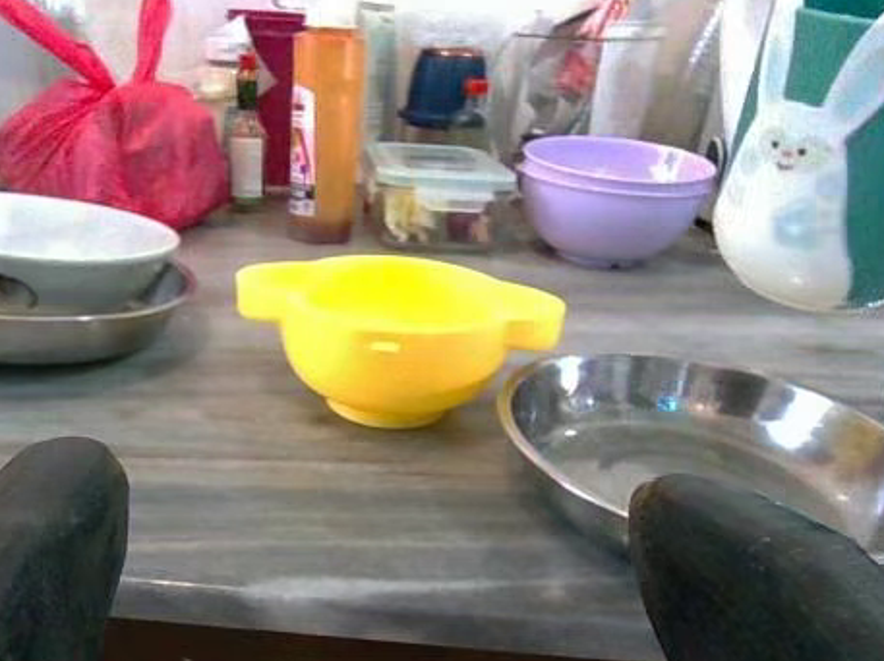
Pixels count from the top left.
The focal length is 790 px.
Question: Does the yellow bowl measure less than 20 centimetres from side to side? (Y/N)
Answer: Y

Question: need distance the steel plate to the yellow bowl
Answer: 15.9 centimetres

